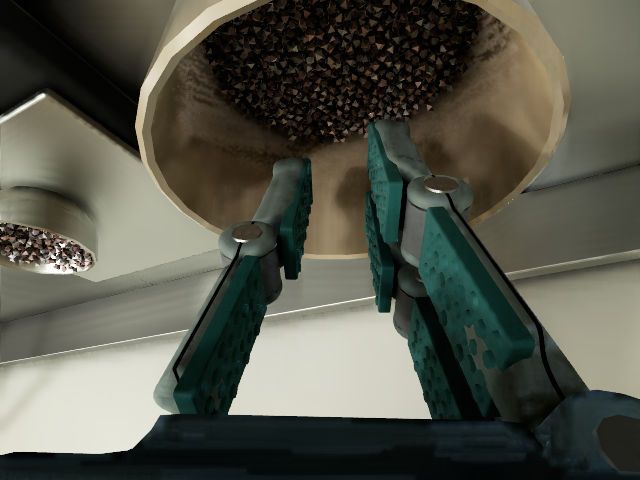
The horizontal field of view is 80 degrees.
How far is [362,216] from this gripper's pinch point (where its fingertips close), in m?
0.061

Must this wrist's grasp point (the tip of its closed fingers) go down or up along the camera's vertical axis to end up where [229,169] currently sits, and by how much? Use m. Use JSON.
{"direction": "up", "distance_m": 0.019}

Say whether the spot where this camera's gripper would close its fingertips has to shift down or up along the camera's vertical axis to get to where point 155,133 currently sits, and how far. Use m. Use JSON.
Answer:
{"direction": "up", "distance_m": 0.019}

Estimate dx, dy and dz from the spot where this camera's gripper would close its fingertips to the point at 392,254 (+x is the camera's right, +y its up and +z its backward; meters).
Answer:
(0.015, -0.017, 0.015)

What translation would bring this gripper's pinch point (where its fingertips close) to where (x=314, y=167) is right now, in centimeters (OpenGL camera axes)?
(-0.9, 2.5, -7.1)

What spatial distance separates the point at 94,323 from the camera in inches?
17.46

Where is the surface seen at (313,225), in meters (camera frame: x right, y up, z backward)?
(-0.003, 0.007, -0.187)

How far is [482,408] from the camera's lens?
0.061 m

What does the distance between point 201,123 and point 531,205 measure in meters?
0.232

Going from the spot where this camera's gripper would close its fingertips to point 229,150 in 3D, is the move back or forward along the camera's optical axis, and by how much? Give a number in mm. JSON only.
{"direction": "forward", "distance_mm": 43}

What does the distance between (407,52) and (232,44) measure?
2.84 inches

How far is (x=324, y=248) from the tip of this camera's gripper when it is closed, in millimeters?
56

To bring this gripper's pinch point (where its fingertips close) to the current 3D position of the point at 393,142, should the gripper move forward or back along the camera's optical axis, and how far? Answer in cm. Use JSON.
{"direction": "back", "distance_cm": 1.8}

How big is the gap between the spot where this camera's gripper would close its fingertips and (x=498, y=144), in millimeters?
67

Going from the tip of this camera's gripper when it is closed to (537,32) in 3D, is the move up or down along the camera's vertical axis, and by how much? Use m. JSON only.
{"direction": "up", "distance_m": 0.032}

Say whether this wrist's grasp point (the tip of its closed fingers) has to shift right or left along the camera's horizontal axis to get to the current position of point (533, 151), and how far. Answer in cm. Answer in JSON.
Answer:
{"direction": "right", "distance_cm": 6.3}

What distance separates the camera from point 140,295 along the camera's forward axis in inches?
16.81

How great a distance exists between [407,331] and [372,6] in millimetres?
117

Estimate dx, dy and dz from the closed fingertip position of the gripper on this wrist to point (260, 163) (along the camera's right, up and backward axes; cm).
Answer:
(-3.5, 2.5, -5.7)

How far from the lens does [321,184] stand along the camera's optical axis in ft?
0.647
